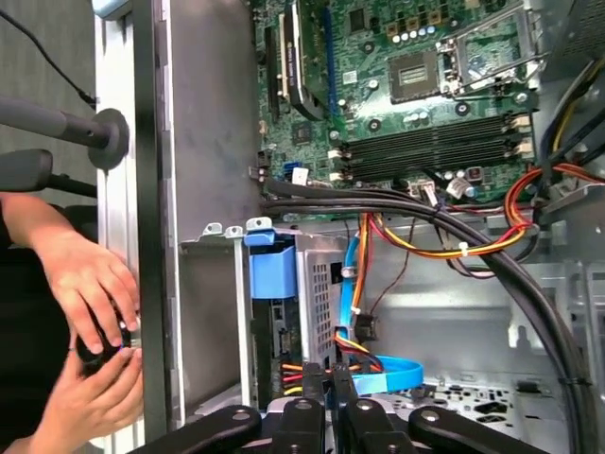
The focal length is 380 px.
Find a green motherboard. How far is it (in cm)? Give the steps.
Pixel: (383, 94)
Endpoints: (259, 101), (533, 101)
Size in the image = 533 - 259 = 274 px
True size ≈ 25.1 cm
Depth = focal length · true size / size in the image = 380 · 25.1 / 274 = 34.8 cm
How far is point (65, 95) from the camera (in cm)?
183.6
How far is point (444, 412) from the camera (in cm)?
10.1
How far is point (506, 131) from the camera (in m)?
0.290
